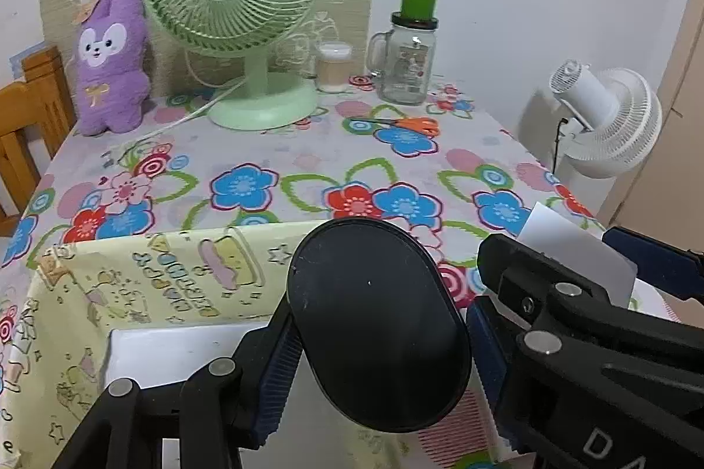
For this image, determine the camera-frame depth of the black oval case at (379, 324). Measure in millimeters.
103 mm

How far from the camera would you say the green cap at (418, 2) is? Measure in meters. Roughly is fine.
0.46 m

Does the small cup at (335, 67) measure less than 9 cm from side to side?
yes

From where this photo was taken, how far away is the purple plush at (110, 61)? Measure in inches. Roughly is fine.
14 in

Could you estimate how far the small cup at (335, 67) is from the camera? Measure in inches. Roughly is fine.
21 in

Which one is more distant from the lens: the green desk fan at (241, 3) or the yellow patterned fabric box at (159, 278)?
the green desk fan

